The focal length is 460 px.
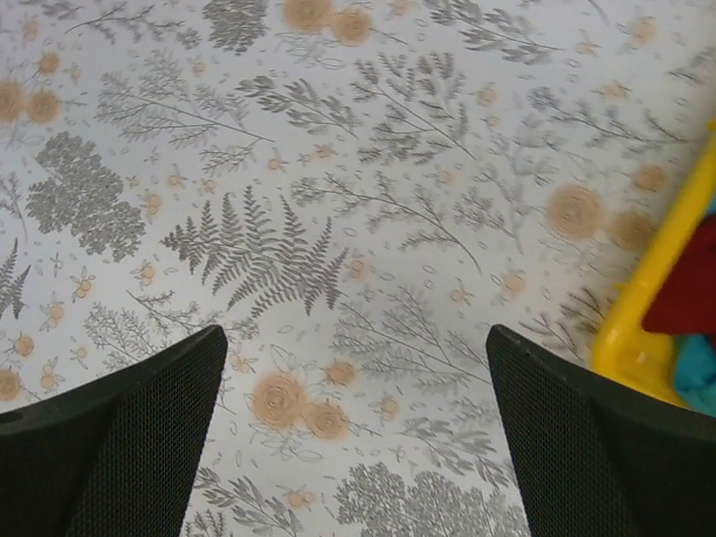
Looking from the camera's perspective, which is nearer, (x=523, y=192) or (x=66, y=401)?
(x=66, y=401)

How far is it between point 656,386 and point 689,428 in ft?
0.88

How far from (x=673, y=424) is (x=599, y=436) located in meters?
0.01

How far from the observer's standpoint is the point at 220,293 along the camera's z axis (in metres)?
0.37

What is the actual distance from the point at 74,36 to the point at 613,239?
0.48m

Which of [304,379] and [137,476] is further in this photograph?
[304,379]

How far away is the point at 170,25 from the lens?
0.39 metres

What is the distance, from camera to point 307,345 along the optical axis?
360 millimetres

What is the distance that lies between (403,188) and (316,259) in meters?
0.09

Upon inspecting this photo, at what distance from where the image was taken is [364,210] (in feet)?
1.17

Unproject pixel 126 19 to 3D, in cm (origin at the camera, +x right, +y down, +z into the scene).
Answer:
(-20.0, -21.6, 39.7)

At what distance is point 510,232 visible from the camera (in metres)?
0.34

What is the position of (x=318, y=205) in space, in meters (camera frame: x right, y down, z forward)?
(-0.031, -0.049, 0.363)

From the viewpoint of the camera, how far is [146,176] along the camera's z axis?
1.274 feet

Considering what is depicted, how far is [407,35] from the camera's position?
14.02 inches

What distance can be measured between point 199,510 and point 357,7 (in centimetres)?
42.4

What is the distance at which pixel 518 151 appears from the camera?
0.34 meters

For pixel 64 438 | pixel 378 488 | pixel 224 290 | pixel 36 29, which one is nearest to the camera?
pixel 64 438

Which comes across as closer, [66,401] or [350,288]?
[66,401]

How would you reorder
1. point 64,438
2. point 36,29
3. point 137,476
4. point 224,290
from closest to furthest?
point 64,438
point 137,476
point 224,290
point 36,29

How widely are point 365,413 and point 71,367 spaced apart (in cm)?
25.8

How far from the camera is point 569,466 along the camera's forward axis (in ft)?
0.30

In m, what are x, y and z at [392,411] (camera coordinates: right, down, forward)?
(0.026, 0.108, 0.347)
